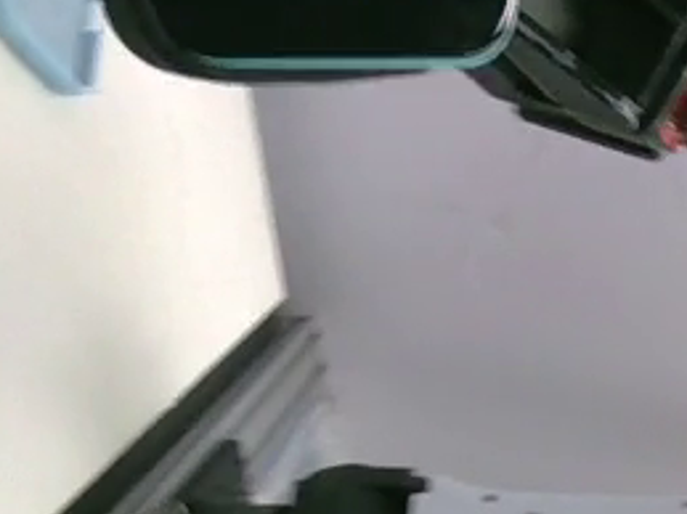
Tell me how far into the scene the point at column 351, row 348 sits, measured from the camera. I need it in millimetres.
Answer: 893
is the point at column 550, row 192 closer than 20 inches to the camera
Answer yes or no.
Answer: no
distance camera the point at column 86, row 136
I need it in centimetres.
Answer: 57.1
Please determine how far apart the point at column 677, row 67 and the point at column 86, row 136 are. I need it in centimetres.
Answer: 40.3
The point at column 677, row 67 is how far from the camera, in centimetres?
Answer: 22.1
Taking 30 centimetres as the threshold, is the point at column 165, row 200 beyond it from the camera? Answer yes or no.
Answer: yes
